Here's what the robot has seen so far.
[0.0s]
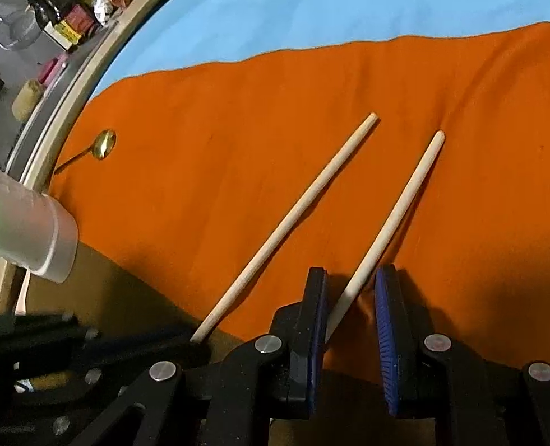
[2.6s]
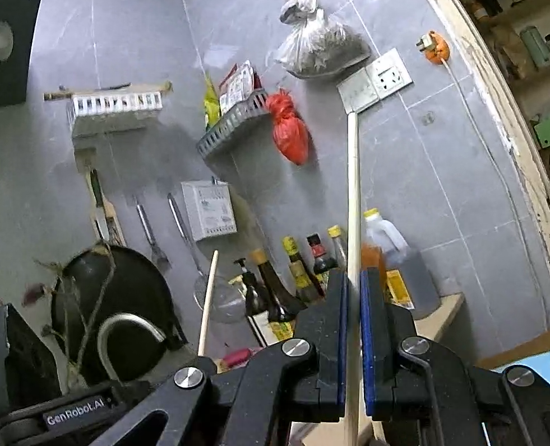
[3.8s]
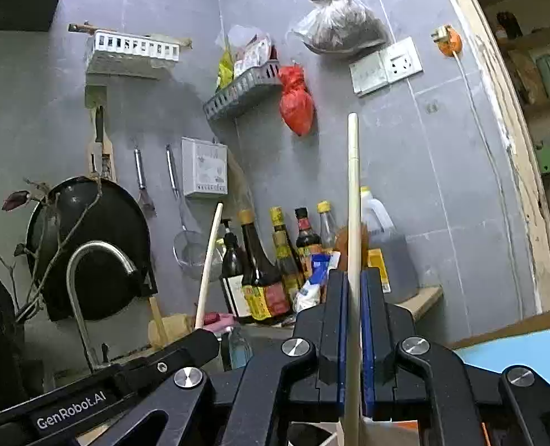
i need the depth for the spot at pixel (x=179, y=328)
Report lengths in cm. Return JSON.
{"estimate_cm": 73.5}

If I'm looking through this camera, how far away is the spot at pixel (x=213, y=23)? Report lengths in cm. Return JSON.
{"estimate_cm": 108.0}

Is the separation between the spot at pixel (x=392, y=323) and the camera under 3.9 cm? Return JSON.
{"estimate": false}

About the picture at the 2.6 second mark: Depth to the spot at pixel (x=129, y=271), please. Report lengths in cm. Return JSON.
{"estimate_cm": 73.5}

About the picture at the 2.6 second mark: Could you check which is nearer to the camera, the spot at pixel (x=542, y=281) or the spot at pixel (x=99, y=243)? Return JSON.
{"estimate": "spot at pixel (x=542, y=281)"}

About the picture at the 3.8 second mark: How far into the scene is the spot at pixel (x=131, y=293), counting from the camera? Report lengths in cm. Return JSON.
{"estimate_cm": 75.7}

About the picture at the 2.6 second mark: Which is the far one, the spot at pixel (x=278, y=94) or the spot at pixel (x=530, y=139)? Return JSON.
{"estimate": "spot at pixel (x=278, y=94)"}

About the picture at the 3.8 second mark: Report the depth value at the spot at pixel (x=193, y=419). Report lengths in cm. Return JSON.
{"estimate_cm": 6.2}

